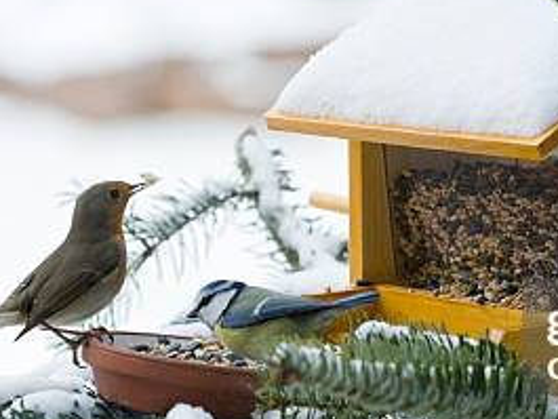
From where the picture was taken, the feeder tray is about 1.28 metres away.
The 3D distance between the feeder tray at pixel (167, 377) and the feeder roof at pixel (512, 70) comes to 0.25 metres.
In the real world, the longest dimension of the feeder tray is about 0.09 metres.
